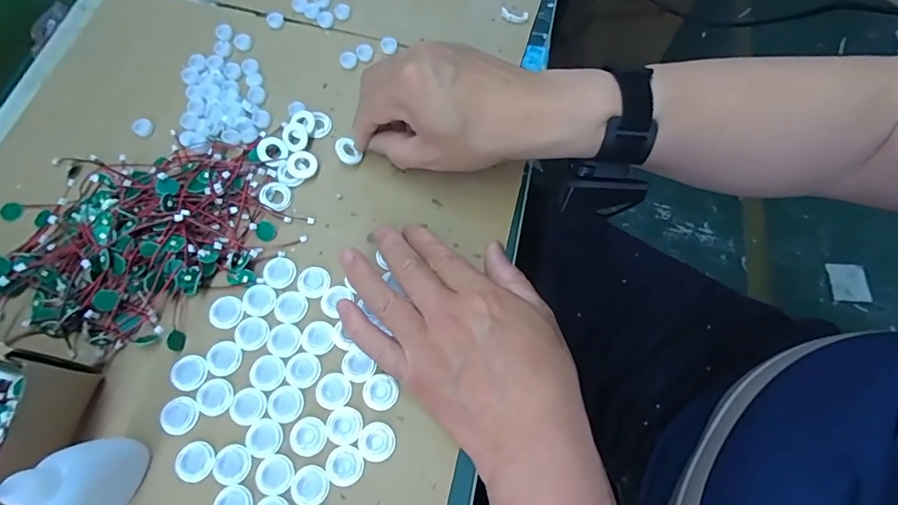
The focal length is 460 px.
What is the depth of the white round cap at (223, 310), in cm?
32.3
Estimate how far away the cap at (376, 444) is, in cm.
29.5
